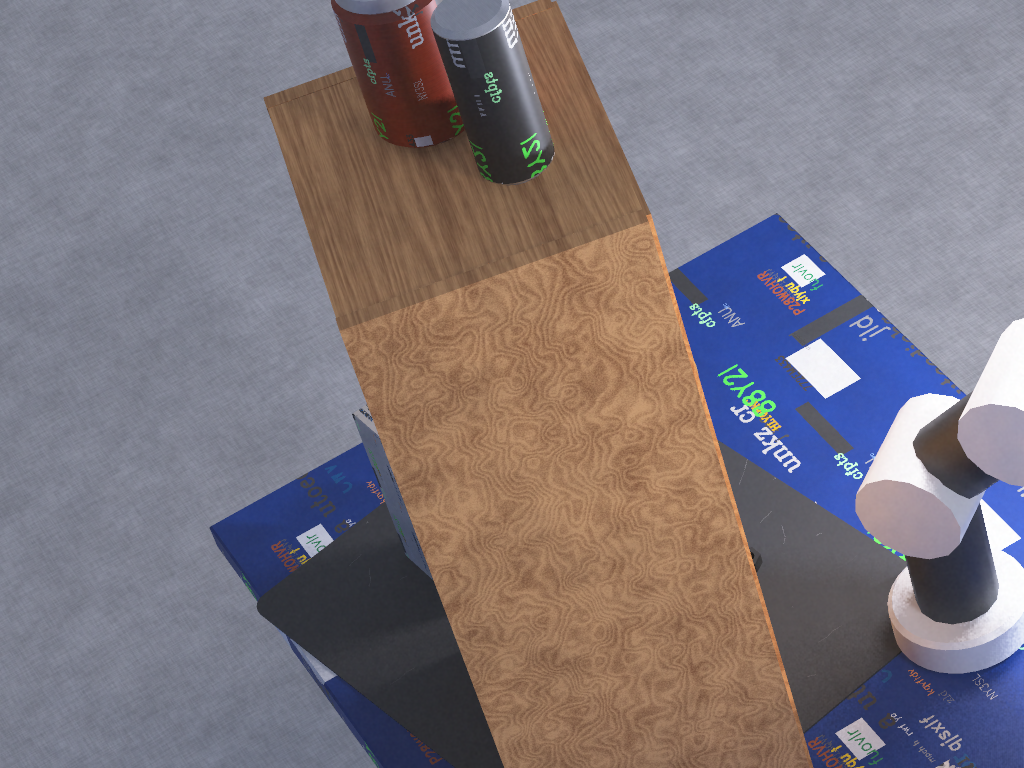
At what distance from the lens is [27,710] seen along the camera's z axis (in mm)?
4151

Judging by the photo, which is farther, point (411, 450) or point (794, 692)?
point (794, 692)

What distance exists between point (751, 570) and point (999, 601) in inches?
11.29

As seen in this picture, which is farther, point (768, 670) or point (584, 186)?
point (768, 670)

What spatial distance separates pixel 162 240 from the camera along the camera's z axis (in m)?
4.689

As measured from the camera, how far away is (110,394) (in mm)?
4501

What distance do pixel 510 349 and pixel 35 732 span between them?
174.2 cm

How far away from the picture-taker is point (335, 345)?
14.650ft

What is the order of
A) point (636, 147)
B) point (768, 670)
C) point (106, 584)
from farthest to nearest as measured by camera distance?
point (636, 147) → point (106, 584) → point (768, 670)

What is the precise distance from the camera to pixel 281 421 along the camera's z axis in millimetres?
4392

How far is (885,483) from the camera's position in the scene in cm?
278.6

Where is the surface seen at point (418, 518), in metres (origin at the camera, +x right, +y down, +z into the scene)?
(-0.064, 0.092, 2.585)

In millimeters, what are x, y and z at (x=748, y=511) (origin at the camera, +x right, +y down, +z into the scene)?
(193, 104, 3087)

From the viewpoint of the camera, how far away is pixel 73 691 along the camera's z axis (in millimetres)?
4155

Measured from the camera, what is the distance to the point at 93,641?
4.204 metres

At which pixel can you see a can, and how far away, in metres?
(493, 89), 2.469 metres

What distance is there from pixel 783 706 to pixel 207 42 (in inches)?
92.95

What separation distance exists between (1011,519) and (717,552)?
1.387 ft
